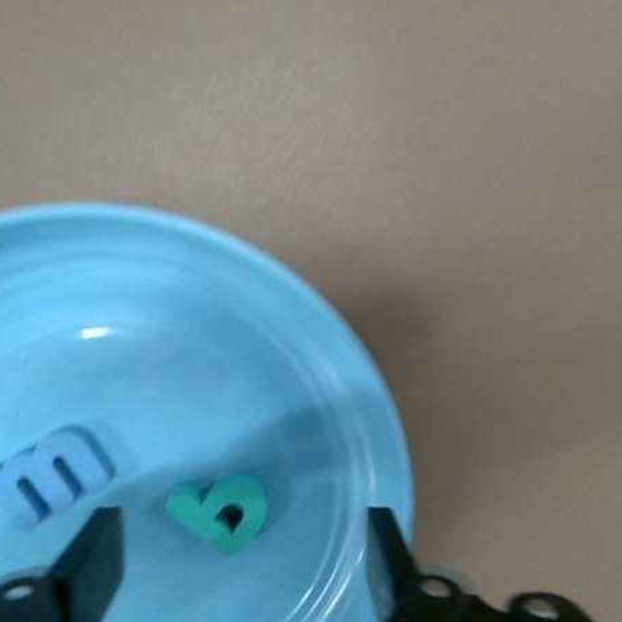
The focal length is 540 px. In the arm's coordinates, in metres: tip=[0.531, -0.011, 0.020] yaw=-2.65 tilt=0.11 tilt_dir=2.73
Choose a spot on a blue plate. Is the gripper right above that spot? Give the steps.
Blue plate: at (137, 326)
Spot straight below the gripper: (243, 503)
Gap right in the picture ≈ -0.034 m
Gap up in the picture ≈ 0.060 m
Picture right, in the arm's axes = (cos(yaw), sin(yaw)) = (cos(-2.65), sin(-2.65)) = (-0.882, -0.472)
Picture up, in the arm's axes = (-sin(yaw), cos(yaw)) = (0.472, -0.882)
Move = gap right × picture right + gap up × picture up = -0.034 × (-0.882, -0.472) + 0.060 × (0.472, -0.882) = (0.058, -0.037) m
Target = tip + move = (0.531, -0.011) + (0.058, -0.037) = (0.589, -0.048) m
Distance to move = √(0.058² + (-0.037)²) = 0.069 m
Lined up (within 0.02 m)? 0.069 ≥ 0.02, so no
